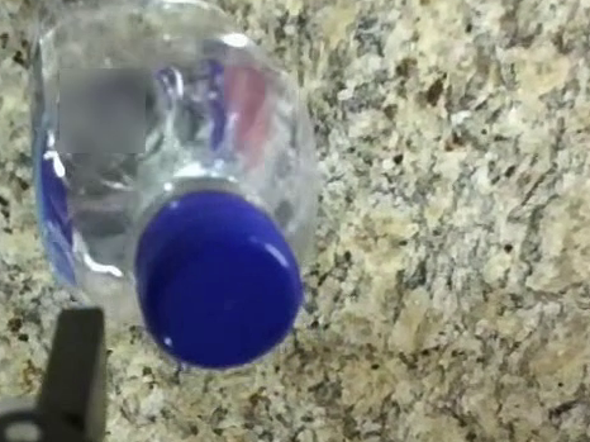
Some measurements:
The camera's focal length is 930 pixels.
> What distance separates the blue cap from the camera in centimetres?
16.4 cm
> Judging by the image, how wide do you think the blue cap is in centimetres?
2.9 cm
